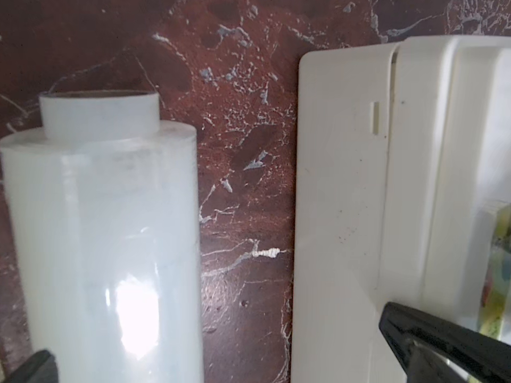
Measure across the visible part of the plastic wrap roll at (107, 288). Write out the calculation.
True size ~ 6.1 cm
Opposite edges: (23, 291), (199, 285)
Size in pixels = sqrt((199 - 23)**2 + (291 - 285)**2) = 176 px
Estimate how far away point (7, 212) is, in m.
0.15
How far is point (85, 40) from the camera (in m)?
0.15
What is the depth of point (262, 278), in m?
0.23
